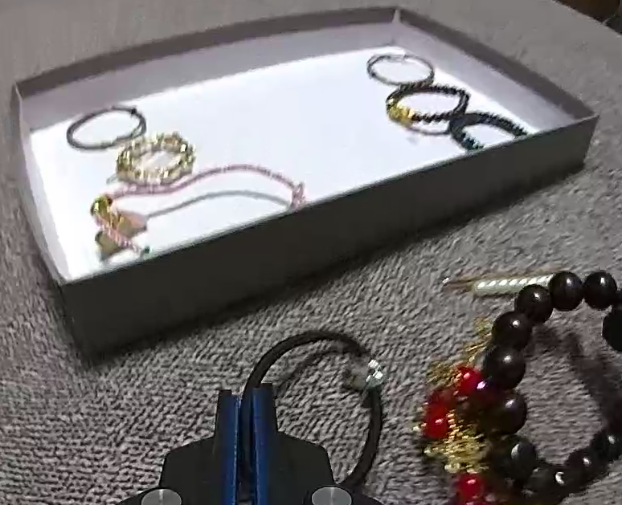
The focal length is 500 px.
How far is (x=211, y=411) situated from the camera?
141 mm

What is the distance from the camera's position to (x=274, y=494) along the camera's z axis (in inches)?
3.20

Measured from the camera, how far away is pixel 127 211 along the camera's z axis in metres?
0.20

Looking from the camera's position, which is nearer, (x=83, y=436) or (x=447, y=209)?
(x=83, y=436)

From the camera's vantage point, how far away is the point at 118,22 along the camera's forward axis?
415 mm

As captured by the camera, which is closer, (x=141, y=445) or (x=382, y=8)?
(x=141, y=445)

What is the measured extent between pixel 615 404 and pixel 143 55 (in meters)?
0.31

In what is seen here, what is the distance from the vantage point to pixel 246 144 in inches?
10.11

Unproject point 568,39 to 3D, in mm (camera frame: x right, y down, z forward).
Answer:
(301, -244, 477)

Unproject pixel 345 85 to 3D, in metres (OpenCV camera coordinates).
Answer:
(0.025, -0.110, 0.315)

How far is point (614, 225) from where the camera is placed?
0.791 ft

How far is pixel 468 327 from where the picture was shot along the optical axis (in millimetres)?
173

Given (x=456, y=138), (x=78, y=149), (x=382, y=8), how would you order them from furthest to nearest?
(x=382, y=8)
(x=456, y=138)
(x=78, y=149)

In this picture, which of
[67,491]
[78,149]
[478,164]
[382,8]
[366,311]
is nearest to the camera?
[67,491]

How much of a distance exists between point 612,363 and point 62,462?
21.3cm

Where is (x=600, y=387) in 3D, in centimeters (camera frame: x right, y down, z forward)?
(12.1, 5.2, 17.4)

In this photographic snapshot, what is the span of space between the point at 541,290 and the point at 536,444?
0.05 metres

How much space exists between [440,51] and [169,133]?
0.708 feet

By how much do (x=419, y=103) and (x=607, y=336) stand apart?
0.639 feet

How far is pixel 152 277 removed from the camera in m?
0.14

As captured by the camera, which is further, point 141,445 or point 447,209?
point 447,209

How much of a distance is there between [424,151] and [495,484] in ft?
0.59

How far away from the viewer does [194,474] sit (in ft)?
0.28
